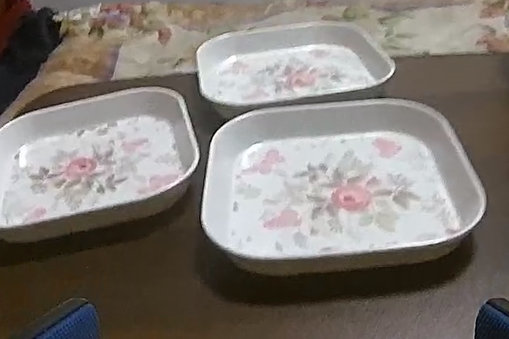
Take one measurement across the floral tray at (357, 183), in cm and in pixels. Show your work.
Real span ≈ 15.4 cm
Opposite edges: (202, 197), (476, 175)
Apparent span = √((476 − 202)² + (197 − 175)²) = 275 px
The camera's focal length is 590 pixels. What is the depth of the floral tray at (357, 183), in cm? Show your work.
Distance = focal length × real span ÷ apparent span = 590 × 15.4 ÷ 275 = 33.0 cm
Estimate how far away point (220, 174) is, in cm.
34.6
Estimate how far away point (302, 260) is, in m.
0.28
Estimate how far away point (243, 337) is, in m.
0.26
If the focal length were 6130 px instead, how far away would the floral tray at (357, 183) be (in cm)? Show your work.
Distance = focal length × real span ÷ apparent span = 6130 × 15.4 ÷ 275 = 343.3 cm
